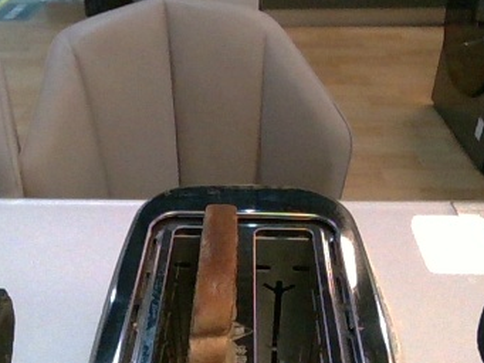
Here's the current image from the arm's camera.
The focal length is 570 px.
The bread at (210, 308) is located 17.6 cm from the end effector's fingertips.
